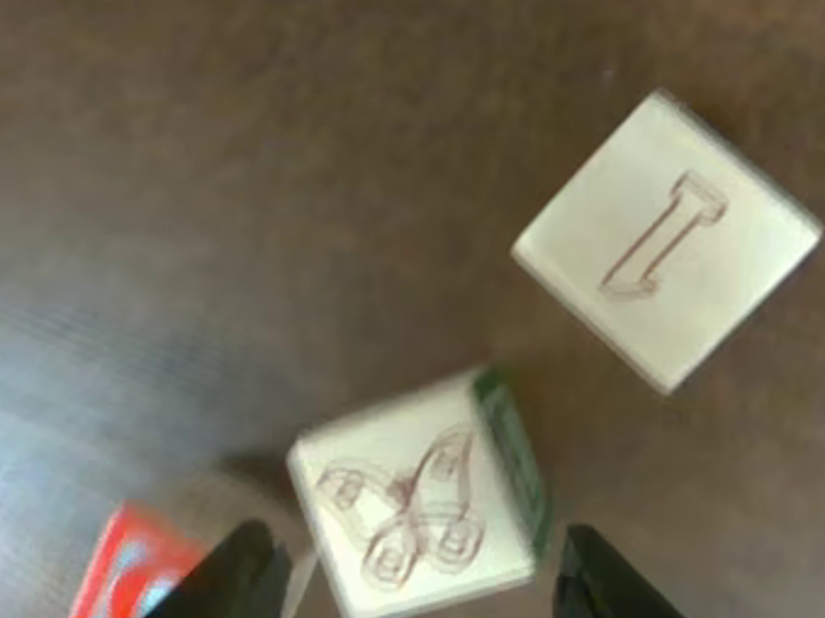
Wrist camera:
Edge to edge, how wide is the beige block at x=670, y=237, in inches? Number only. 1.2
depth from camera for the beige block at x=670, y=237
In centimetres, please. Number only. 11.1
